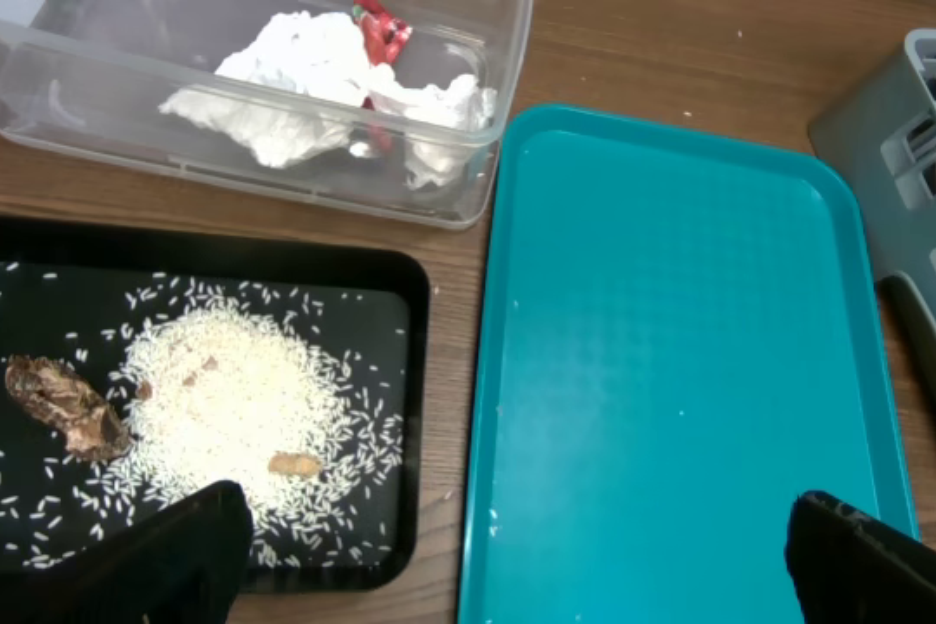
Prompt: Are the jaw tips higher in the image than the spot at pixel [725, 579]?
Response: yes

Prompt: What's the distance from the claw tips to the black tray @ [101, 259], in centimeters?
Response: 34.4

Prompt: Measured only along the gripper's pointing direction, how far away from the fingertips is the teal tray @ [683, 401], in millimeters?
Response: 247

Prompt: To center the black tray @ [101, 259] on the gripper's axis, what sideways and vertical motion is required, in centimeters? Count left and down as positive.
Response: (24.6, 4.3)

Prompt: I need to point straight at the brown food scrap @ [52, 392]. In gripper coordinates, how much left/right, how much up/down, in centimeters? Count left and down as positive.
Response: (23.6, 8.7)

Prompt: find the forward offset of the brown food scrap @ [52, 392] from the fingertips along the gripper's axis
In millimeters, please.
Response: 163

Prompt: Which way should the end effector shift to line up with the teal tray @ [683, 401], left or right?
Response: right

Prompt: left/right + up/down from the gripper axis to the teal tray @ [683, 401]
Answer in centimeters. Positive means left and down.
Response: (-11.0, 15.0)

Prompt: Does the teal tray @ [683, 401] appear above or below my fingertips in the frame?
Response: above

